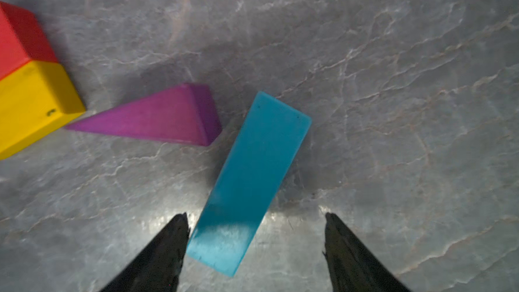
the yellow brick relative offset (hand frame)	Left by 4.3 inches, up by 2.0 inches, forward by 1.0 inches.
forward gap from the gripper tips along the approach axis to the teal bar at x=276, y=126	0.6 inches.
lateral correction for the teal bar	Right.
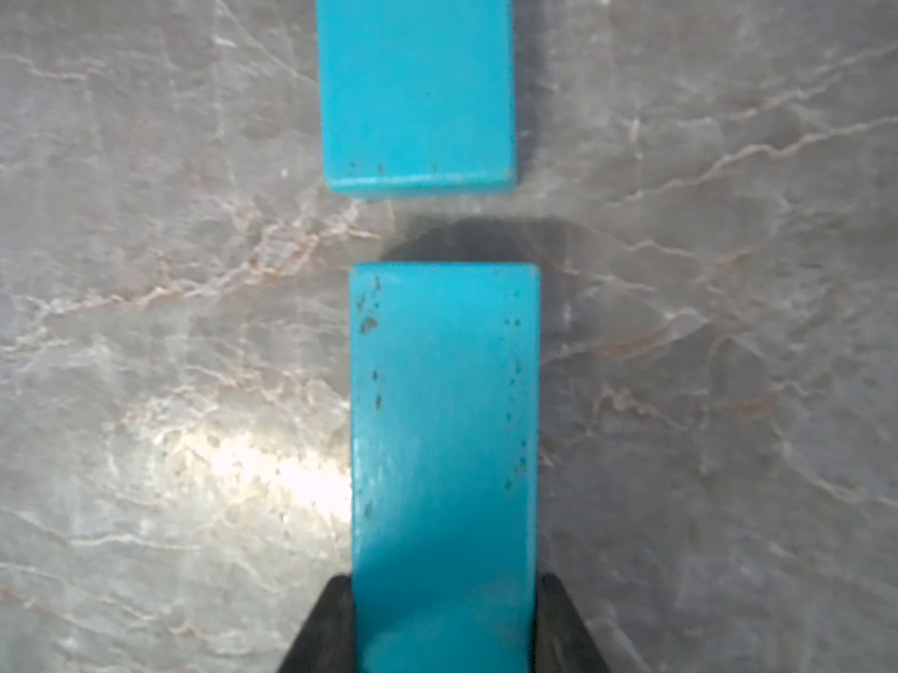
the teal bar at x=445, y=323 relative offset (hand frame)	Right by 0.1 inches, up by 2.0 inches, forward by 0.3 inches.
